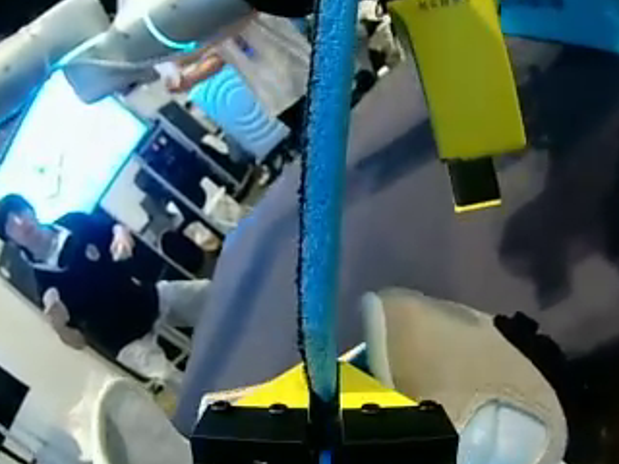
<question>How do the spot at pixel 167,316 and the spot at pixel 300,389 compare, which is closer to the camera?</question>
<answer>The spot at pixel 300,389</answer>
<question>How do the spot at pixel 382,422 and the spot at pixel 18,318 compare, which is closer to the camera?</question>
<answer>The spot at pixel 382,422</answer>
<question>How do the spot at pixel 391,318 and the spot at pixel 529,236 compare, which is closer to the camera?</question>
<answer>The spot at pixel 391,318</answer>
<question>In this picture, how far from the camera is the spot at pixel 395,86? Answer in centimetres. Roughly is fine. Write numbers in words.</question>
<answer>Sixty-eight centimetres</answer>
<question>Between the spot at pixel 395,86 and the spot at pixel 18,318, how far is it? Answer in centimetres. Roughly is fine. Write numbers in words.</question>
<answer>Three hundred sixteen centimetres</answer>
